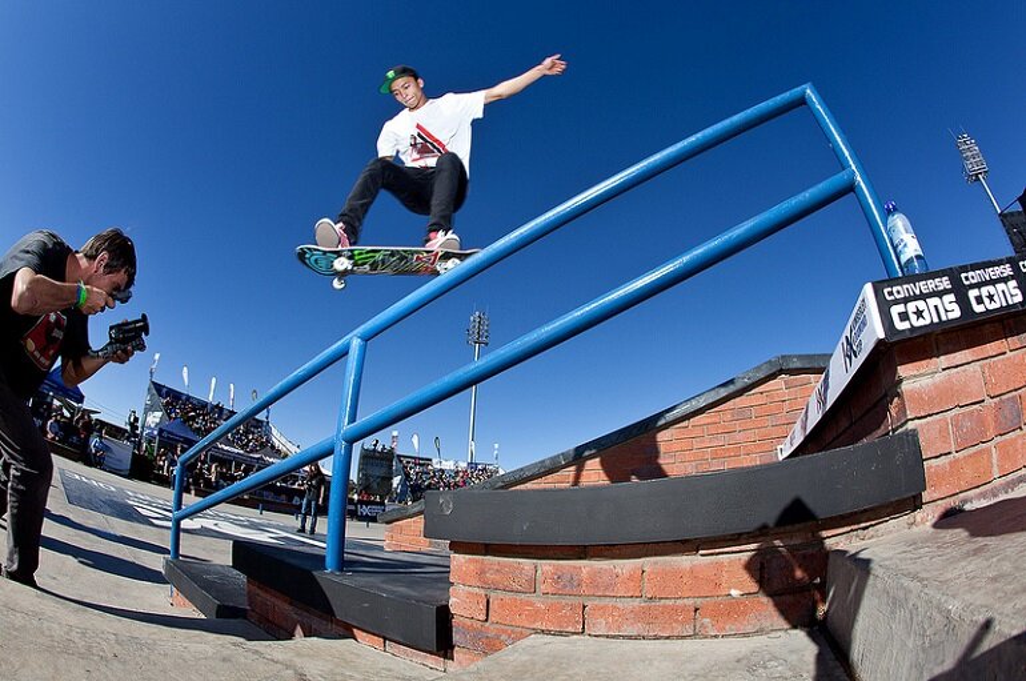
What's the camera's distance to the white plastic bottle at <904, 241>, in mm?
1408 millimeters.
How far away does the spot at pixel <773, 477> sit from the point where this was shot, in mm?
1127 millimeters.
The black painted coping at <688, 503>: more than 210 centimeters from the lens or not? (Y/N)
N.
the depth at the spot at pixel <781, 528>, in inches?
44.8 inches.
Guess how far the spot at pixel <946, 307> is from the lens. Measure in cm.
119.3 centimeters.
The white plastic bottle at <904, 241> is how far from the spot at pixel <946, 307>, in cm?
28.2 centimeters.
